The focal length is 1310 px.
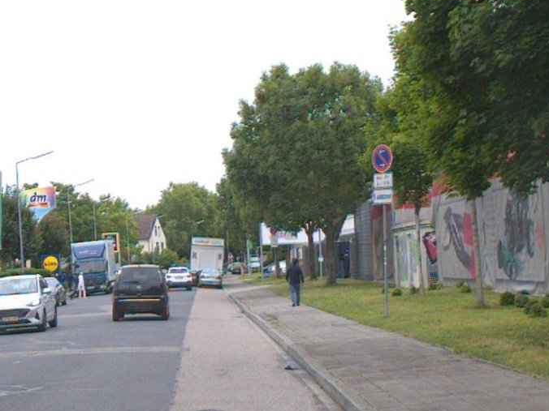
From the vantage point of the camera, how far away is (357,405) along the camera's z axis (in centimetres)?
1368

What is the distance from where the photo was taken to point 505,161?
22.2m

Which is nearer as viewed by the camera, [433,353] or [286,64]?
[433,353]

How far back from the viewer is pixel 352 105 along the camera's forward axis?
202 ft

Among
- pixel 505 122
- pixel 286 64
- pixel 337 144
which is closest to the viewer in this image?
pixel 505 122

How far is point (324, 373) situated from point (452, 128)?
178 inches

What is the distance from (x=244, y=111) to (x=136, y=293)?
88.2 feet

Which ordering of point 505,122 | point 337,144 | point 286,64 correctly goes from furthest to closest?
point 286,64
point 337,144
point 505,122

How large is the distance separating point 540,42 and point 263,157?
1759 inches

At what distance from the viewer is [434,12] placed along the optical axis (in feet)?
64.2

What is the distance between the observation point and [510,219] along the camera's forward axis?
39.1 meters

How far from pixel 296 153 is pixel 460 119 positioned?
1619 inches

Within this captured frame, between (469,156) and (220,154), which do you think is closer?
(469,156)

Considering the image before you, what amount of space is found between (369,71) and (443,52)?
1819 inches

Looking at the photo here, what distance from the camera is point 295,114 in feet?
202

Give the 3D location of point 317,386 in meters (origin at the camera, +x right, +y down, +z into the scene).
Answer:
(0.56, 2.26, 17.27)

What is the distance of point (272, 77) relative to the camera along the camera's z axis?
2560 inches

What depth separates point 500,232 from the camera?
40.4 metres

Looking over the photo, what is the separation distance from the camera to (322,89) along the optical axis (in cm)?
6246

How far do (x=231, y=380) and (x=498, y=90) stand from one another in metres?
5.29

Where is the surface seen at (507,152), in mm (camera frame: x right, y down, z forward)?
(3802, -815, 22247)

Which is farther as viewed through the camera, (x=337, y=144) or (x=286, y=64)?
(x=286, y=64)

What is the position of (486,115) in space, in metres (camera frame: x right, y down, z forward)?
(3.10, -1.26, 19.89)
